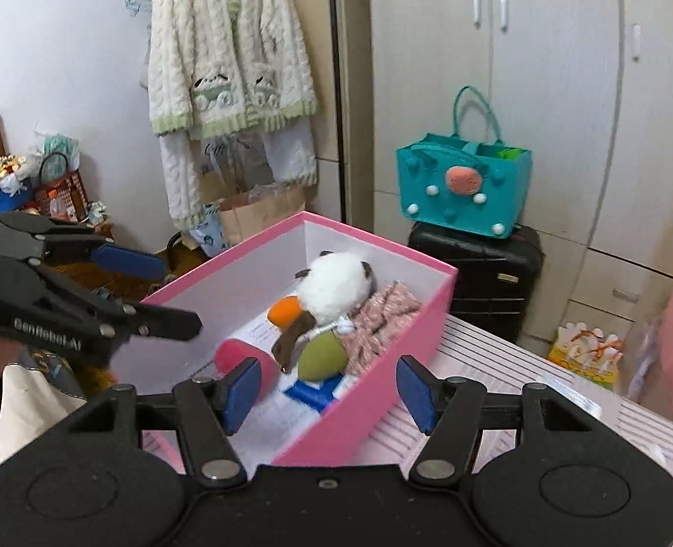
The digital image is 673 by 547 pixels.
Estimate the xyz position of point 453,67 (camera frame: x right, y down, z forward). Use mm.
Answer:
(319, -559, 835)

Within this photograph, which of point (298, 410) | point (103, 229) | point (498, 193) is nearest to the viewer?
point (298, 410)

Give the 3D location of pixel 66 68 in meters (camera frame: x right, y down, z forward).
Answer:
(-1.064, -0.831, 0.965)

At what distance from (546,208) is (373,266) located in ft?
2.47

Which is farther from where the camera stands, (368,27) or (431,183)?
(368,27)

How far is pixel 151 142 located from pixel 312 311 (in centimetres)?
147.6

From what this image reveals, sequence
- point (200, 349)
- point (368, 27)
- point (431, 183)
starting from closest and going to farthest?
point (200, 349), point (431, 183), point (368, 27)

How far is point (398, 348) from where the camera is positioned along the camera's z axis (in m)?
0.27

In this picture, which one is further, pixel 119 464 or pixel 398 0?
pixel 398 0

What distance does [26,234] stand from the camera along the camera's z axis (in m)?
0.17

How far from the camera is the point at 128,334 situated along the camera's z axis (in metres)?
0.16

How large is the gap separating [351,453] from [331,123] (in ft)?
3.96

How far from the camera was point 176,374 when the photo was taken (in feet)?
1.17

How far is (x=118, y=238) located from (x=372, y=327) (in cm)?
153.1

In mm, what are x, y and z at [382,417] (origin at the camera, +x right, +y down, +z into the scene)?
(45, 137, 325)

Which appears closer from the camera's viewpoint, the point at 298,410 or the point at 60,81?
the point at 298,410

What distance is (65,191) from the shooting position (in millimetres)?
1003

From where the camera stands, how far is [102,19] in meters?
0.97

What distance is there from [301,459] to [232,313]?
0.751 feet

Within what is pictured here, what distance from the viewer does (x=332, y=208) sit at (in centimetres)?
147.9

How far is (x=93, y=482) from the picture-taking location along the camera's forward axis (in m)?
0.04

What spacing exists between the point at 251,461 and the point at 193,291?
17.6 cm

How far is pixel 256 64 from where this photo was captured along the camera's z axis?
1.00 metres
